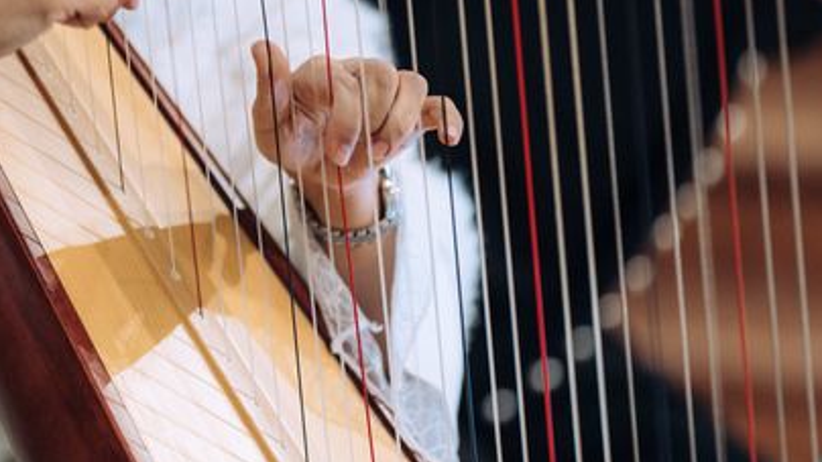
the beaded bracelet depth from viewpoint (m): 1.58
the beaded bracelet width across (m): 0.06
